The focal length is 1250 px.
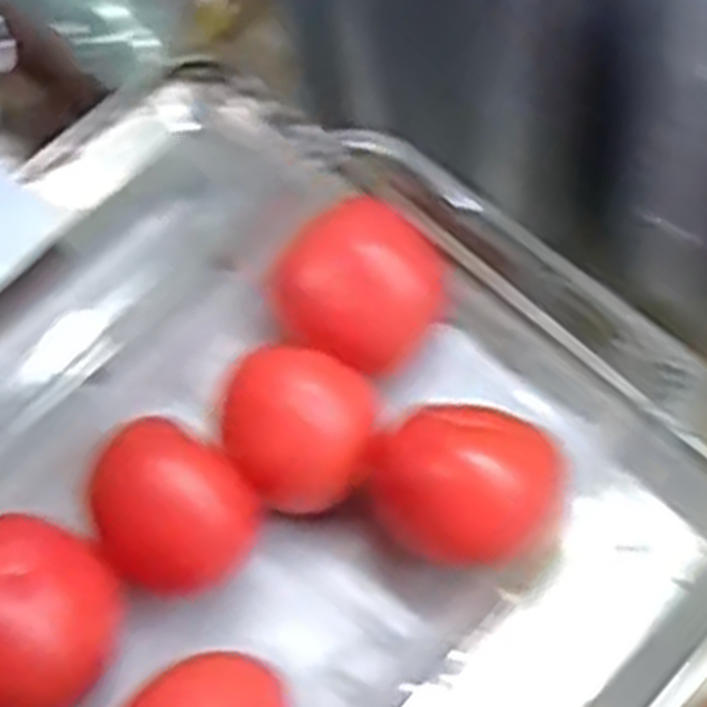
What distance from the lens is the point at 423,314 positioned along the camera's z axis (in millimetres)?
473

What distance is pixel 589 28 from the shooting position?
0.522 metres

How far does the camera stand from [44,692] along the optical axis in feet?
1.276

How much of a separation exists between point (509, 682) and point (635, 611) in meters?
0.055

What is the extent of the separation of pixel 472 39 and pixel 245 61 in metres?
0.195

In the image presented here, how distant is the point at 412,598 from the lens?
0.454 m

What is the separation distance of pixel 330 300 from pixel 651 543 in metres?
0.154

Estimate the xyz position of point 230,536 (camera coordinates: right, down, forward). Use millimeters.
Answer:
(-42, 62, 421)

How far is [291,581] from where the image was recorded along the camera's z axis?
0.460 meters

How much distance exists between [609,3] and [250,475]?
0.235m

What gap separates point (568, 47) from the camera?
21.00 inches

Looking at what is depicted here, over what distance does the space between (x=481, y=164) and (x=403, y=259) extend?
0.148 meters

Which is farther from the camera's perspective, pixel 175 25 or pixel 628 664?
pixel 175 25

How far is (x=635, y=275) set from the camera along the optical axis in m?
0.602

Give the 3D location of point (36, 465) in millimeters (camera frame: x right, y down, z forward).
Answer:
(-115, 41, 447)

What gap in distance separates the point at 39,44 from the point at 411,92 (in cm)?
17.8

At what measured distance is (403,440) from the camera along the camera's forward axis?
16.97 inches

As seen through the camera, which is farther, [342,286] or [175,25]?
[175,25]

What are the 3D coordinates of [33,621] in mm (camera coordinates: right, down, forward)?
(-101, 84, 383)

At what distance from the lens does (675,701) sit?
0.436 m
